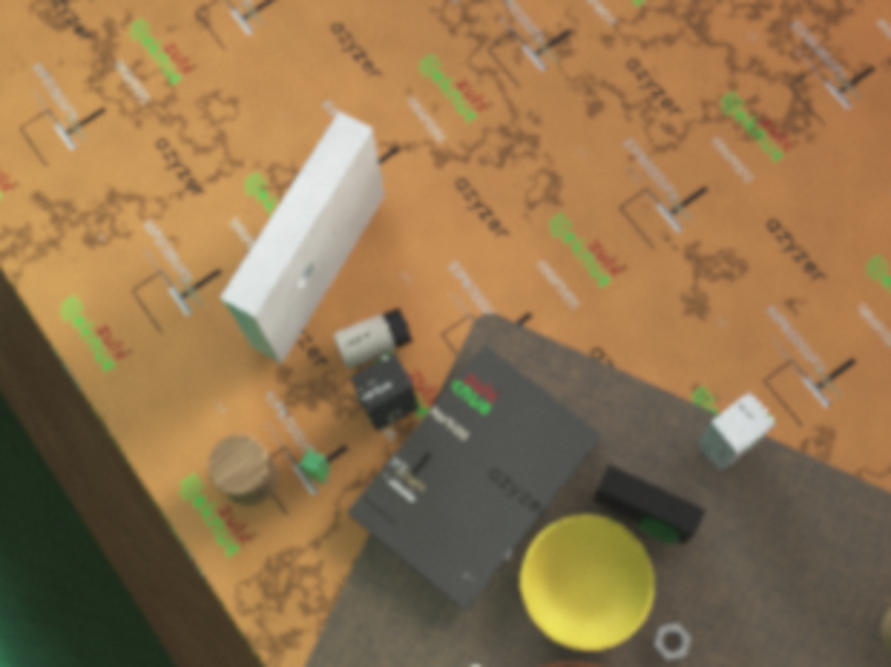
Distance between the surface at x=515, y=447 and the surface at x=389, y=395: 12.5 cm
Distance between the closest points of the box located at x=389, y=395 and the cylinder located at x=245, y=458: 8.7 cm
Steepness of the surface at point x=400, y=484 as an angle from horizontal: 0°
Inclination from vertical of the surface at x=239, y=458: 90°
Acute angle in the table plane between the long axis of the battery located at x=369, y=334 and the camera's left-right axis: 23°
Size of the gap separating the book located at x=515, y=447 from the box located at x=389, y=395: 1.1 cm
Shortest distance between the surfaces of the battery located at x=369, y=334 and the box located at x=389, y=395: 2.2 cm
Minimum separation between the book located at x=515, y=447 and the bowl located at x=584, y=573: 1.1 cm
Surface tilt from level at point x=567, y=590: 2°
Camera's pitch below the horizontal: 75°
